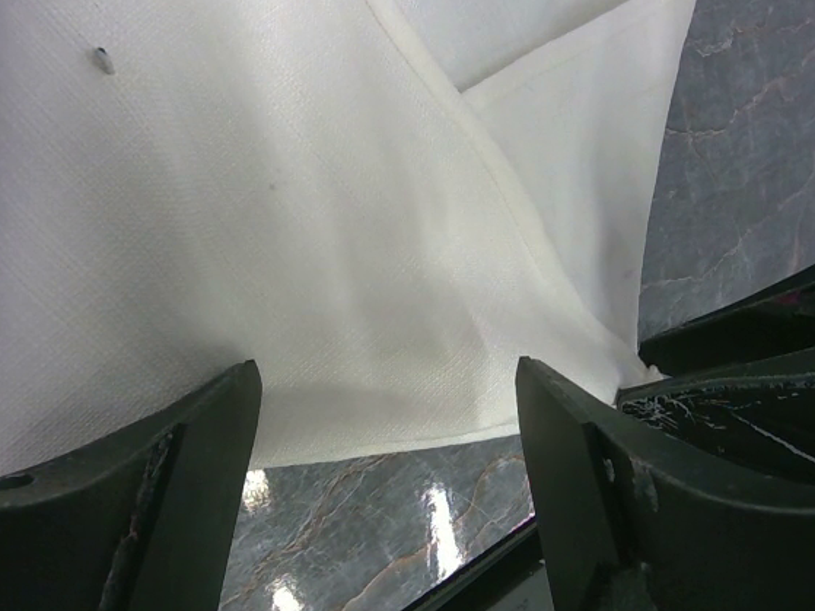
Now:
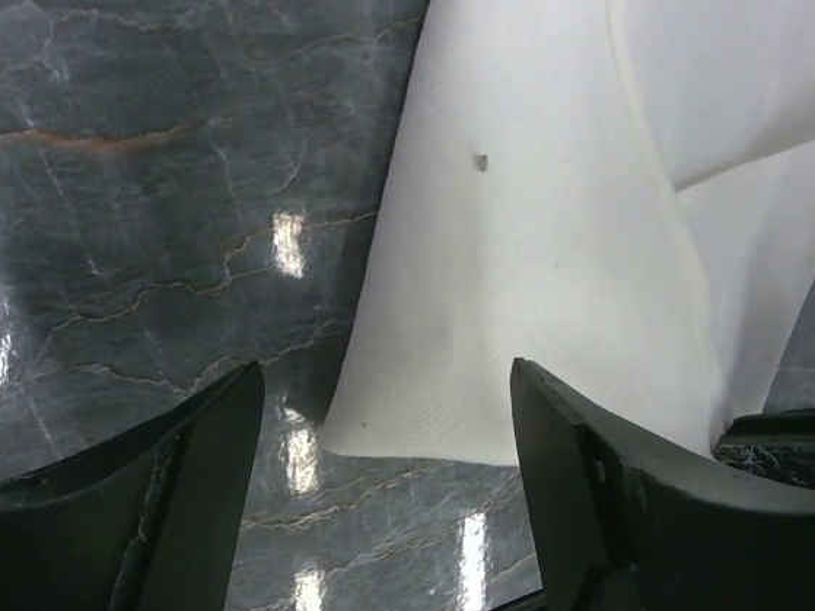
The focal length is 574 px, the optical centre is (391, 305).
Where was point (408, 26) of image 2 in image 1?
out of view
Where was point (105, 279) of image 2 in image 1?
out of view
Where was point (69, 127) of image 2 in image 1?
out of view
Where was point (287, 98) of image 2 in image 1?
out of view
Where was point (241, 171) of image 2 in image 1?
out of view
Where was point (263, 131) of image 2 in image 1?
out of view
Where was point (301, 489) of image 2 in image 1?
out of view
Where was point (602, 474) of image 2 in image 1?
on the gripper
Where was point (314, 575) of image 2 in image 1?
out of view
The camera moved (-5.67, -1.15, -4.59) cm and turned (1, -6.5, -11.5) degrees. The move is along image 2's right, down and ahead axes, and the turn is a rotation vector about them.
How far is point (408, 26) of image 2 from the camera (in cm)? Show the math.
Same point in image 1: out of view, so can't triangulate
Estimated depth ≈ 17.0 cm
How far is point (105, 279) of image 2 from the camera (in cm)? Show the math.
Same point in image 1: out of view, so can't triangulate
Estimated depth ≈ 14.5 cm
